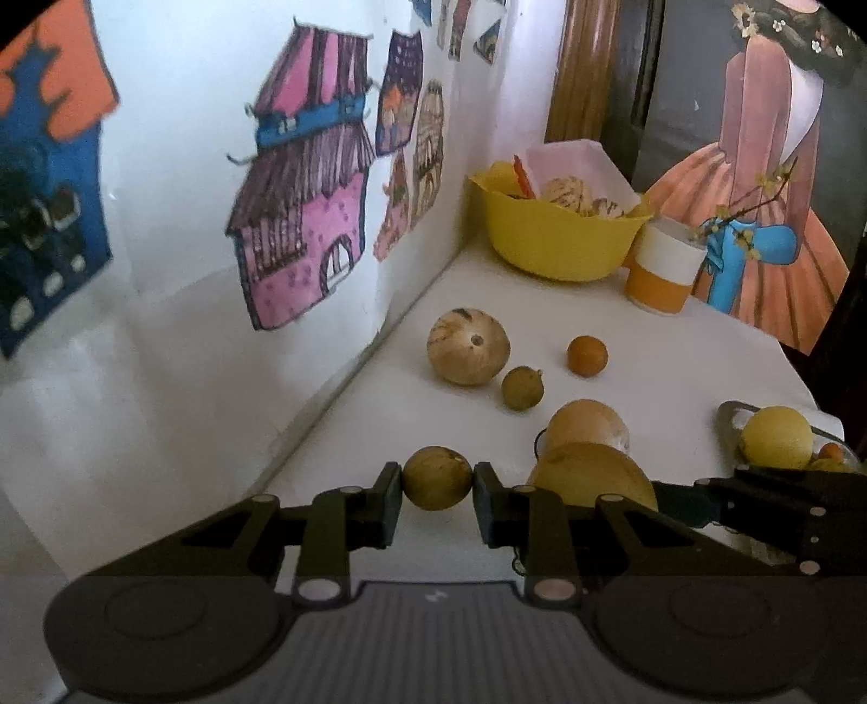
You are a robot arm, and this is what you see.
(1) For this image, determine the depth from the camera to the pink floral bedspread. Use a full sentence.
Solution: I can't find the pink floral bedspread in this picture.
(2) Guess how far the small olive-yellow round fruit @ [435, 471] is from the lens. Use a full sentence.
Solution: The distance from the camera to the small olive-yellow round fruit @ [435, 471] is 5.6 in.
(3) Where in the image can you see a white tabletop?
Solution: [678, 369]
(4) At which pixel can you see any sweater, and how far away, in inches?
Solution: I can't tell, because I don't see any sweater.
